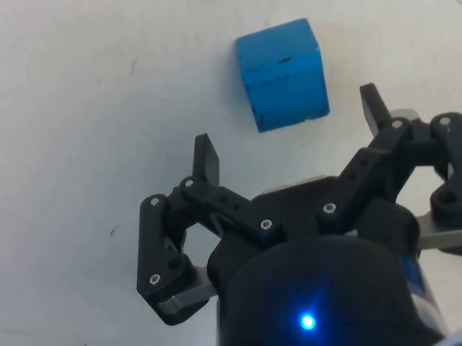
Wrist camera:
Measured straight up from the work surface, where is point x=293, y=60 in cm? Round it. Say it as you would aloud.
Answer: Five centimetres.
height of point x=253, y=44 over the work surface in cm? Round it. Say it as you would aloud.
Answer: Two centimetres.
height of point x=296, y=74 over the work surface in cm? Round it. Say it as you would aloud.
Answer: Five centimetres.
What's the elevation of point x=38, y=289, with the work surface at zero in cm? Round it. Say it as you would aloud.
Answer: Zero centimetres.
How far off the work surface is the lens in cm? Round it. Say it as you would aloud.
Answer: Thirty centimetres.
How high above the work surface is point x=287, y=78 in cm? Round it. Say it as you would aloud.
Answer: Five centimetres.
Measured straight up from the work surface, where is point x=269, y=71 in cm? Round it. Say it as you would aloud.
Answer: Five centimetres.
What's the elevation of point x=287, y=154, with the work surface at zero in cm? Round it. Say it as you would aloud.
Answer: Zero centimetres.
